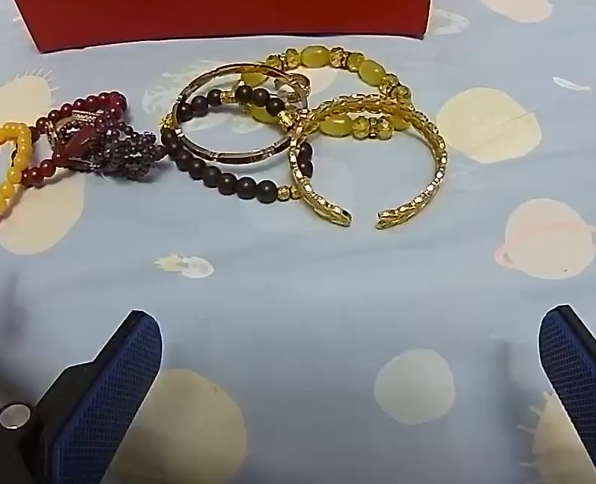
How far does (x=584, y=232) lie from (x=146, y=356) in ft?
0.508

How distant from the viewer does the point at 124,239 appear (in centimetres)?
17.5

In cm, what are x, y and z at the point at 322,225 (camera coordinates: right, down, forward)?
(0.9, -0.6, 17.0)

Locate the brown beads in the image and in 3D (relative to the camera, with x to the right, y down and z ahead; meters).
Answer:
(228, 185), at (-0.027, -0.021, 0.178)

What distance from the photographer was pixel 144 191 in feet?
0.612

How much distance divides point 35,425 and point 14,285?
0.390 ft

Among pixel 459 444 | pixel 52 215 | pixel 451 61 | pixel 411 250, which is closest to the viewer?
pixel 459 444

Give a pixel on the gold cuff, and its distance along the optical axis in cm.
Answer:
[372,161], 18.3 cm

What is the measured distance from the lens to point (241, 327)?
15.3 centimetres

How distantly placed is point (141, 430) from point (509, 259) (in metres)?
0.136

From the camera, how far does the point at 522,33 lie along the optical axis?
22.0 cm

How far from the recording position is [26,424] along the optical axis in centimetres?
7.1

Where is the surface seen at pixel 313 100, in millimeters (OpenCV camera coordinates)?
(7, -63, 205)

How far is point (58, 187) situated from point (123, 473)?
126mm

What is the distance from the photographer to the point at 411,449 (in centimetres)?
12.7

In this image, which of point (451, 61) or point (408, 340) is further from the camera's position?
point (451, 61)

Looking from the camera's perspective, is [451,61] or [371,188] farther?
[451,61]

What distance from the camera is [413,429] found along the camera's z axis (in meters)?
0.130

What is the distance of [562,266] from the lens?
0.489ft
